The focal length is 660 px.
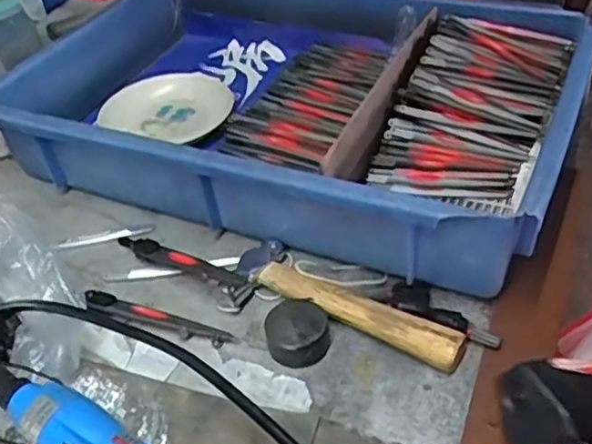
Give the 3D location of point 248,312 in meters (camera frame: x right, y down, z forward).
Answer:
(-0.032, 0.060, 0.438)

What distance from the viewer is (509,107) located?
0.517 m

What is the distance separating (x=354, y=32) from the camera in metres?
0.657

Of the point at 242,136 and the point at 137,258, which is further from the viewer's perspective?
the point at 242,136

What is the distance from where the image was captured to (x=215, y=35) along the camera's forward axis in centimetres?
72.4

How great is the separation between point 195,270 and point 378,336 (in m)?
0.131

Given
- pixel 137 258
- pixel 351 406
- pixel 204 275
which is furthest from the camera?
pixel 137 258

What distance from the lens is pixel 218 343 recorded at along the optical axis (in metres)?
0.420

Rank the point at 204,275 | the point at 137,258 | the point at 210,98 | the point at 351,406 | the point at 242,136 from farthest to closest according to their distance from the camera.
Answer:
the point at 210,98 → the point at 242,136 → the point at 137,258 → the point at 204,275 → the point at 351,406

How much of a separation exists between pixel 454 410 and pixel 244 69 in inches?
16.95

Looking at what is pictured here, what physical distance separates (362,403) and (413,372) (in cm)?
3.6

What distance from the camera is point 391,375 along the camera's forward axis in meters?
0.392

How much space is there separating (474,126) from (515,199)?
74 millimetres

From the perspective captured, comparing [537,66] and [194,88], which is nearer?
[537,66]

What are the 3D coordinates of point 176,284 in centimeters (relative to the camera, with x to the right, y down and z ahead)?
(-8.4, 4.4, 46.6)

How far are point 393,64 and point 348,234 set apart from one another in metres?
0.179

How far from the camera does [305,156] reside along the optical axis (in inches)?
20.47

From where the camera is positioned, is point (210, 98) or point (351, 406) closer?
point (351, 406)

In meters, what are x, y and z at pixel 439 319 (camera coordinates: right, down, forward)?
(0.088, 0.060, 0.406)

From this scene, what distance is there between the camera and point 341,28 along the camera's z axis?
2.178ft

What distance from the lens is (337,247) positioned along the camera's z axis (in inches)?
17.71

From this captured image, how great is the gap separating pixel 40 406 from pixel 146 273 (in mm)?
150

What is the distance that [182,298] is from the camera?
456 mm
